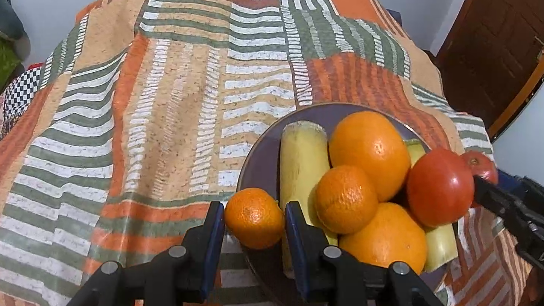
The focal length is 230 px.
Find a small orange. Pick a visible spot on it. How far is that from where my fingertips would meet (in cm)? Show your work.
Where the fingertips would meet: at (255, 209), depth ~ 13.1 cm
Small orange: at (254, 218), depth ~ 11.0 cm
Ahead = object depth - fingertip depth = 11.0 - 13.1 = -2.1 cm
Right of the fingertips ~ -0.1 cm
Down from the fingertips ~ -0.1 cm
Straight-line distance = sqrt(ahead**2 + right**2 + down**2) = sqrt((-2.1)**2 + (-0.1)**2 + (-0.1)**2) = 2.1 cm
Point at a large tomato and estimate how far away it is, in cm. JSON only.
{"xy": [440, 186], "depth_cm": 9.7}
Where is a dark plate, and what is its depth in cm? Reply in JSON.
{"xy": [260, 167], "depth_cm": 16.8}
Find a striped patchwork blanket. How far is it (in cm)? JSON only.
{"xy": [141, 117], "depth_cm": 17.3}
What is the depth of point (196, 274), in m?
0.070
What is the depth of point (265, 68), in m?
0.259
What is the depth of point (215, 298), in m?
0.124
